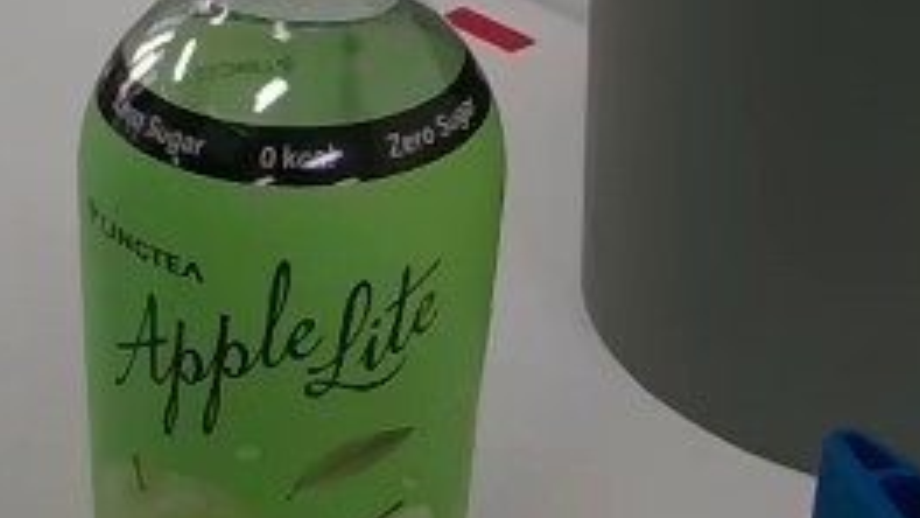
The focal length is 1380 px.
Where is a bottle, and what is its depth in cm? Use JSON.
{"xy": [292, 211], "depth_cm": 17.6}
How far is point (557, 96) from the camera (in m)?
0.552
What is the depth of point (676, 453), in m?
0.370
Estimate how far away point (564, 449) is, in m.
0.369
